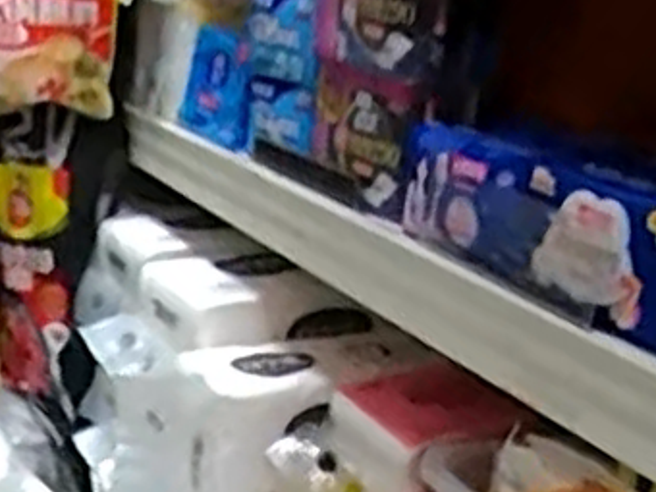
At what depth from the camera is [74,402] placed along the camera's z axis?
1334mm

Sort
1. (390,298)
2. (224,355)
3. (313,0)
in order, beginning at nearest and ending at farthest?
1. (390,298)
2. (313,0)
3. (224,355)

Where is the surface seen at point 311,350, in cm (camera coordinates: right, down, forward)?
(-1.5, 9.9, 109.3)

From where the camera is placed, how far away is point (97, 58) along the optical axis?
4.067ft

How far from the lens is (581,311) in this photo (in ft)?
2.22

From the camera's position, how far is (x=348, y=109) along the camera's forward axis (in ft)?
3.08

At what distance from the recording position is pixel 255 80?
1.06 meters

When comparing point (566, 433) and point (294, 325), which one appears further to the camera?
point (294, 325)

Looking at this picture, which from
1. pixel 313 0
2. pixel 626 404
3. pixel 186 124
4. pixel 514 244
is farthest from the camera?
pixel 186 124

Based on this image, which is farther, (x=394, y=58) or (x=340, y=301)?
(x=340, y=301)

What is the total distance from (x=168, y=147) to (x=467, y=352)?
0.58 m

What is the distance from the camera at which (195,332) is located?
3.541 feet

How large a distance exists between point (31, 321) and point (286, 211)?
41.9 cm

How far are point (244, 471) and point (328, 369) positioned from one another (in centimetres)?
13.1

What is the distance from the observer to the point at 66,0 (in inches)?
46.21

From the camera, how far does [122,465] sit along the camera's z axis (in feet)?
3.44

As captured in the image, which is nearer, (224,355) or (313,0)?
(313,0)

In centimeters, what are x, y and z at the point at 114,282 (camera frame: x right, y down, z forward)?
(-23.4, 4.0, 128.5)

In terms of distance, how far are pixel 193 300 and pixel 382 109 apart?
33.9 centimetres

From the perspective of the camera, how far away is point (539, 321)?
0.70m

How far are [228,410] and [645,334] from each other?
1.420ft

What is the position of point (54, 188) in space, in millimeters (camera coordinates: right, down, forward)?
(-295, -63, 1268)

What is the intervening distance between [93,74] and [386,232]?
50.1 cm
